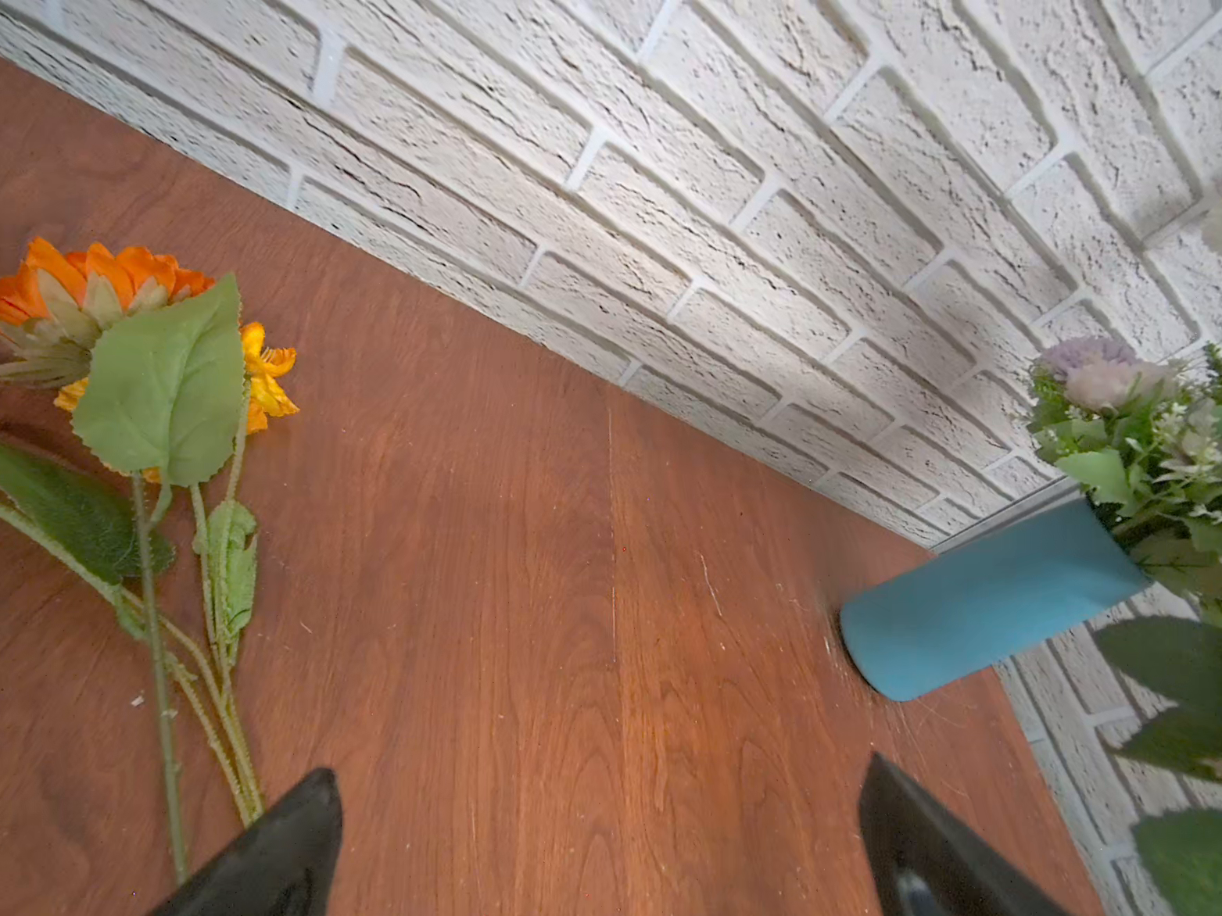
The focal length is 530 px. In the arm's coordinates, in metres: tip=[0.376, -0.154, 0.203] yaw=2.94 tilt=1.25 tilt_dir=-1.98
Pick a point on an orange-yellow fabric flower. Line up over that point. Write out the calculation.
Orange-yellow fabric flower: at (270, 363)
Spot straight below the gripper: (347, 903)
Offset right in the picture ≈ -0.113 m
Offset up in the picture ≈ 0.216 m
Picture right, in the arm's axes = (cos(yaw), sin(yaw)) = (cos(2.94), sin(2.94)) = (-0.980, 0.200)
Picture up, in the arm's axes = (-sin(yaw), cos(yaw)) = (-0.200, -0.980)
Move = offset right × picture right + offset up × picture up = -0.113 × (-0.980, 0.200) + 0.216 × (-0.200, -0.980) = (0.068, -0.234) m
Goal = tip + move = (0.376, -0.154) + (0.068, -0.234) = (0.444, -0.388) m
Distance to move = √(0.068² + (-0.234)²) = 0.244 m
Lined up already (within 0.02 m)? 0.244 ≥ 0.02, so no
